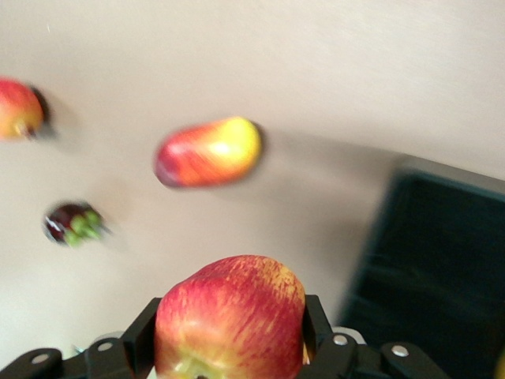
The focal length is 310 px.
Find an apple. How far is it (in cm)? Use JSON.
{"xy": [229, 323], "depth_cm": 11.4}
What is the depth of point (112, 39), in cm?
34.7
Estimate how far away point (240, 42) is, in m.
0.29
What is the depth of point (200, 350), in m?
0.11
